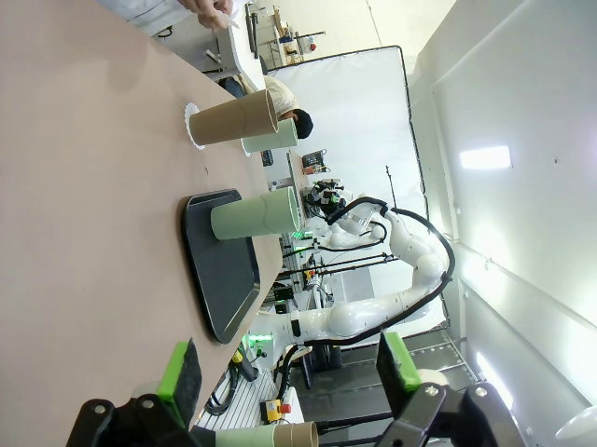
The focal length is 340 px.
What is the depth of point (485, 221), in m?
3.178
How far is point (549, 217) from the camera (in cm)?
202.3
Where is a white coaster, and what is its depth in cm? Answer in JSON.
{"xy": [191, 109], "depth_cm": 62.2}
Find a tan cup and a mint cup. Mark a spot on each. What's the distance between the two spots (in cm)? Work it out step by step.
Tan cup: pixel (243, 116), depth ≈ 57.8 cm
Mint cup: pixel (270, 213), depth ≈ 60.0 cm
Gap in the image plane ≈ 18.0 cm
Depth gap = 60.0 - 57.8 = 2.2 cm
Straight-line distance = √(gap in the image plane² + depth gap²) = √(18.0² + 2.2²) = 18.1 cm
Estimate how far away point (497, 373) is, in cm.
301.9
